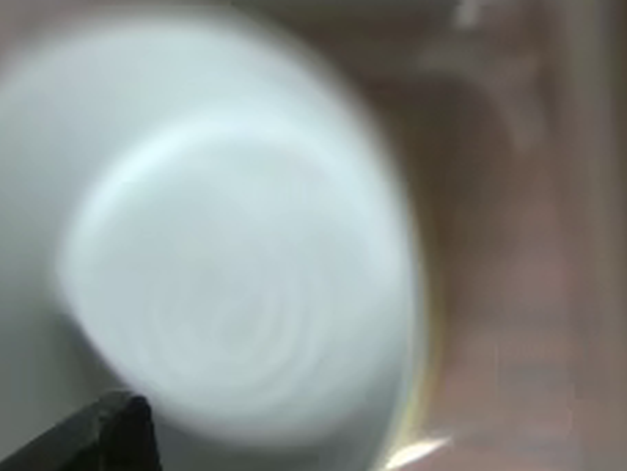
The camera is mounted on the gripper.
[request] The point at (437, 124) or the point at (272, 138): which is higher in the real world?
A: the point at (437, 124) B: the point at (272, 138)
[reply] B
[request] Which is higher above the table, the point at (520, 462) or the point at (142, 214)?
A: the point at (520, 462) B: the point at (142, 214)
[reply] B
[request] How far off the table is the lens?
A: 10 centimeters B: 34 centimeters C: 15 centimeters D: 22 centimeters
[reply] D
